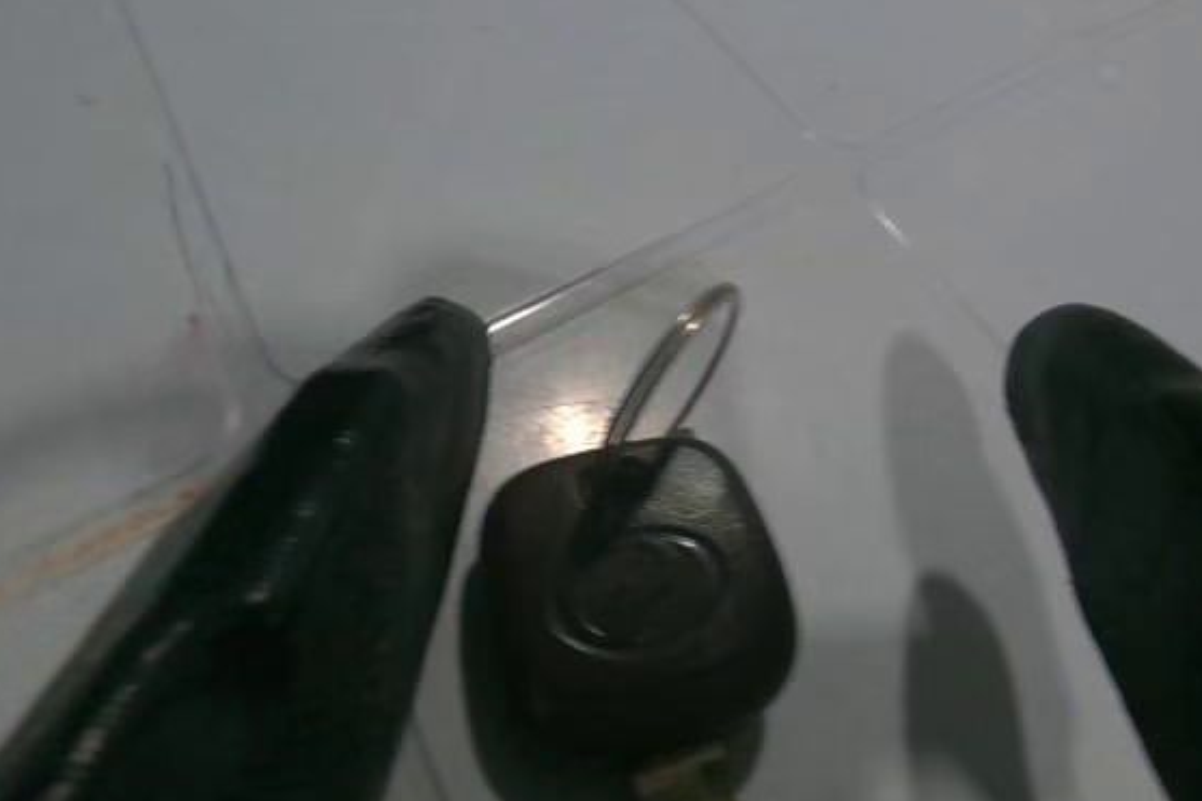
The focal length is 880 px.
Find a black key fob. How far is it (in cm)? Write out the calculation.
Location: (631, 573)
Edges: (597, 452), (680, 747)
Apparent size = √((680 - 597)² + (747 - 452)²) = 306 px
Physical size ≈ 3.4 cm
Distance from the camera = focal length × physical size / apparent size = 880 × 3.4 / 306 = 9.8 cm
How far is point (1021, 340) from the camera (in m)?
0.102
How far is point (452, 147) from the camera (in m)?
0.147
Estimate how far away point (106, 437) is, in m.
0.099
